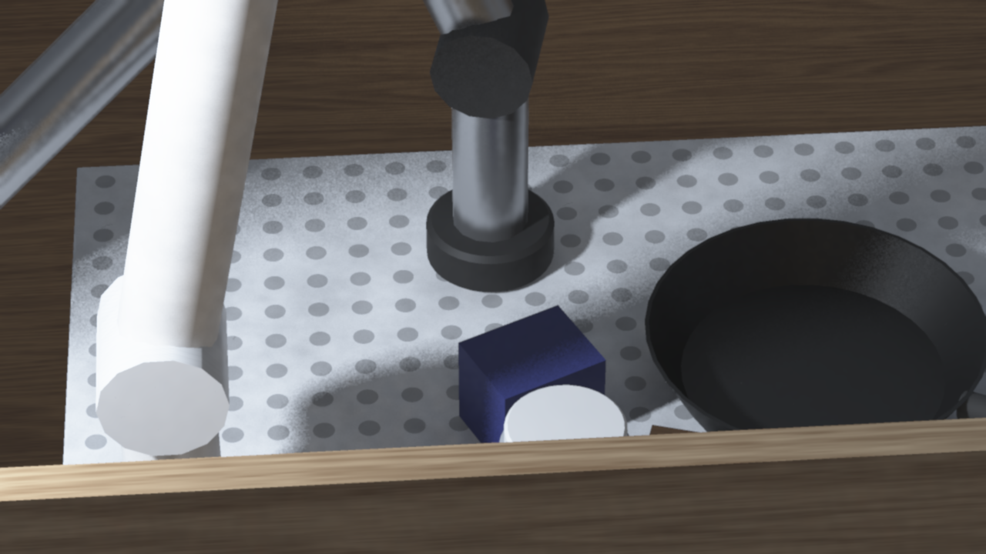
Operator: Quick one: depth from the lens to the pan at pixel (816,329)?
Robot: Around 2.20 m
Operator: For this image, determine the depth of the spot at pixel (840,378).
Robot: Around 2.16 m
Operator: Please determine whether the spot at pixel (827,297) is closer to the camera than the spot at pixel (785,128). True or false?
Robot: True
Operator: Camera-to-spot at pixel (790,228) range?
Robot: Around 2.23 m
